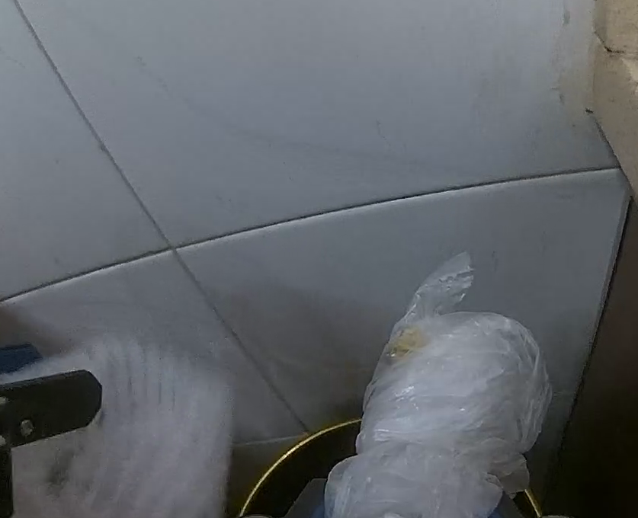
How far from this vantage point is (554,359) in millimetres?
369

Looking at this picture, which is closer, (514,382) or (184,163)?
(514,382)

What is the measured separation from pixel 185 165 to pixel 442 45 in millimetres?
116

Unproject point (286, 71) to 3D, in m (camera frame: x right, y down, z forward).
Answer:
(-0.014, -0.071, 0.208)

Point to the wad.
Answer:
[142,443]

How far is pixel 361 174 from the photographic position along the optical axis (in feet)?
0.81

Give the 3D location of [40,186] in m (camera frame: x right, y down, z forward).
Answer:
(-0.130, -0.038, 0.243)

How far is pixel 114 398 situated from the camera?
17.1 cm

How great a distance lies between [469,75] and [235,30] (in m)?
0.09

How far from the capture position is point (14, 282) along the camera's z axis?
293mm

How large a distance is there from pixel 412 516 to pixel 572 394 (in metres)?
0.35

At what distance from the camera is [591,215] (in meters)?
0.26

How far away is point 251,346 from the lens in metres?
0.35

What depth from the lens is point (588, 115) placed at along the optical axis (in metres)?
0.22

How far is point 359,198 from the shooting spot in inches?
10.22

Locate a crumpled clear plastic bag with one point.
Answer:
(447, 428)

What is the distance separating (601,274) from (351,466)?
232 millimetres

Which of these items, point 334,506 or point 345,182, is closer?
point 334,506

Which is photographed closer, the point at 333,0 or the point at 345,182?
the point at 333,0
